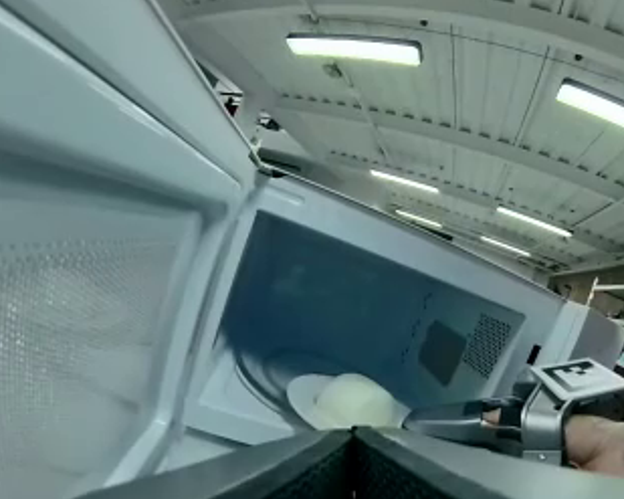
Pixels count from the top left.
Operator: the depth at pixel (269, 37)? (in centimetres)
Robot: About 299.7cm.
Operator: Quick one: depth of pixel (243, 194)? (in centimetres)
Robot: 21.2cm or so.
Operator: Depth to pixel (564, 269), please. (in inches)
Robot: I'd estimate 152.9in.
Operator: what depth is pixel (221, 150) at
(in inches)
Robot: Its depth is about 5.7in.
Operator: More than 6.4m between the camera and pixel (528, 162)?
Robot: No.
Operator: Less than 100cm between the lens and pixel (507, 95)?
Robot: No.
